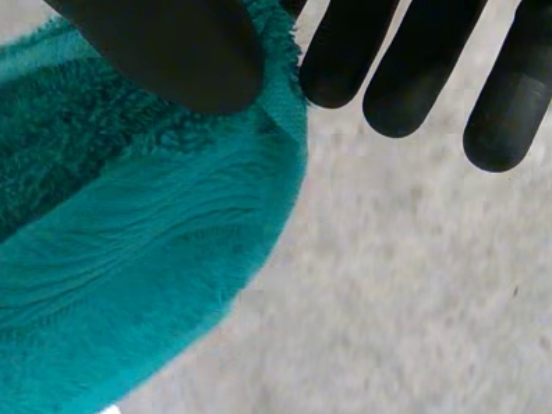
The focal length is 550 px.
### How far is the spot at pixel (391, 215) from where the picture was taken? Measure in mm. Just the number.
594

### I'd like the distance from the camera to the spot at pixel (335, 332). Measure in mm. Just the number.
603

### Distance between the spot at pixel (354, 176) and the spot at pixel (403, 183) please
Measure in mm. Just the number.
54

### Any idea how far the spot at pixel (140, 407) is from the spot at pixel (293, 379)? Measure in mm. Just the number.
178

